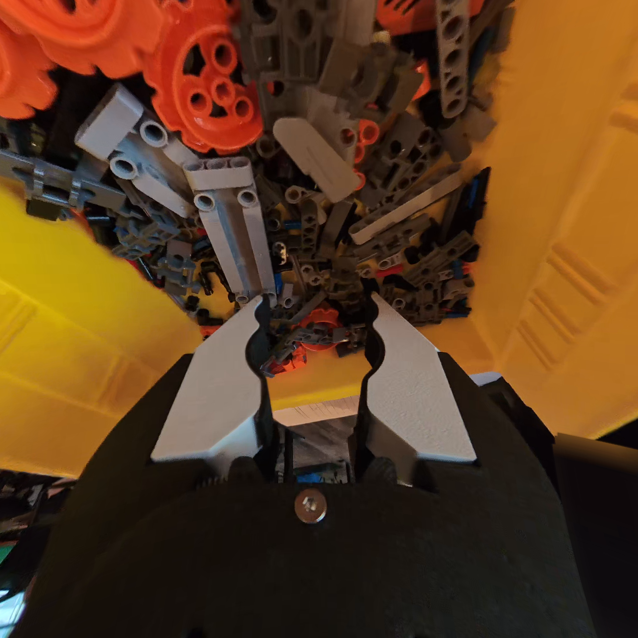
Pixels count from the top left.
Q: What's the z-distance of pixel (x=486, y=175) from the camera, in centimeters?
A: 11.9 cm
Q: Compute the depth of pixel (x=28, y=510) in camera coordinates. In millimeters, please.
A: 2586 mm
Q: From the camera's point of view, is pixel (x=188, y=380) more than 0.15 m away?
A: nope
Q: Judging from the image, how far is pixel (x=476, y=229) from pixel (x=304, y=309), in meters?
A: 0.104 m
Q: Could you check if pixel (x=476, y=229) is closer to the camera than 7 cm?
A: nope
